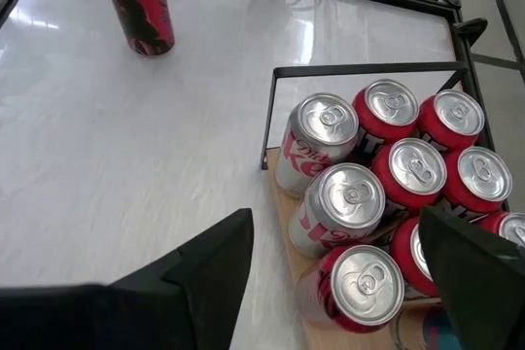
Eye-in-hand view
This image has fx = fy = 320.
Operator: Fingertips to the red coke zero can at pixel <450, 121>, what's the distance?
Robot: approximately 24.1 cm
